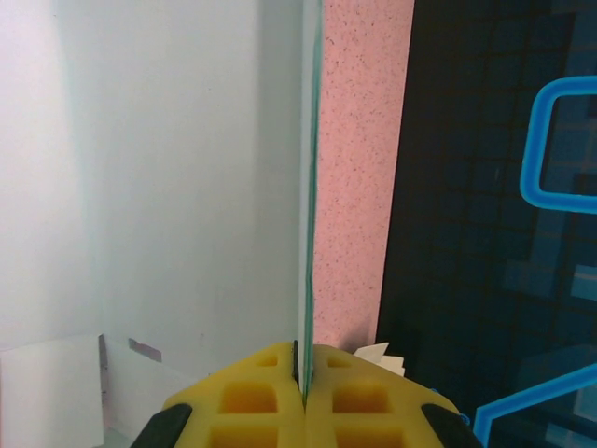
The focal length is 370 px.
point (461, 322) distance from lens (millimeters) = 446
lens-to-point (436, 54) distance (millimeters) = 427
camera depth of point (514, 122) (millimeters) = 391
